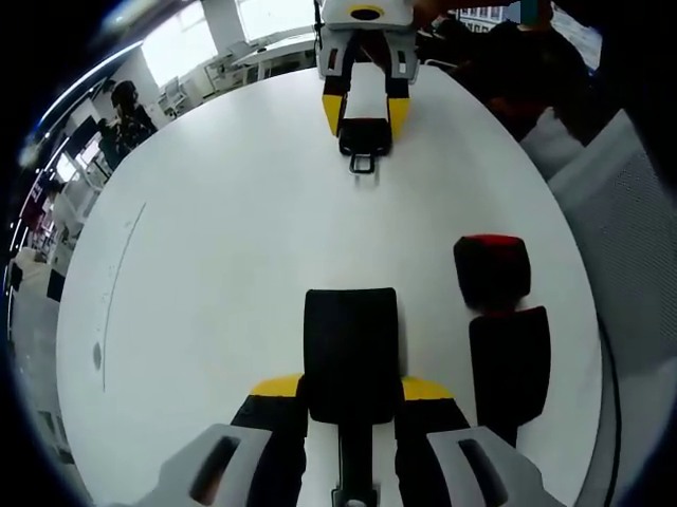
Which is further into the scene, the spot at pixel (x=328, y=244) or the spot at pixel (x=332, y=430)?
=> The spot at pixel (x=328, y=244)
depth of the spot at pixel (x=231, y=218)
(in millimetres)
=> About 187 mm
For my depth test, please say which of the spot at pixel (x=222, y=267) and the spot at pixel (x=298, y=149) is the farther object.
=> The spot at pixel (x=298, y=149)
what's the real distance the spot at pixel (x=460, y=358) to the spot at pixel (x=461, y=278)
(in millimetres)
=> About 53 mm
Estimate the camera's range to the spot at pixel (x=461, y=278). (in millimetres)
=> About 137 mm
